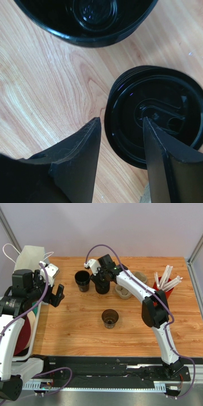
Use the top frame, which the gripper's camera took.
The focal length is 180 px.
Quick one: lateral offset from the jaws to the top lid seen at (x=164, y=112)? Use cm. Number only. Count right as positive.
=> 3.9
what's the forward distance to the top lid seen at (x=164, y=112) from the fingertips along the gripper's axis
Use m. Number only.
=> 0.016
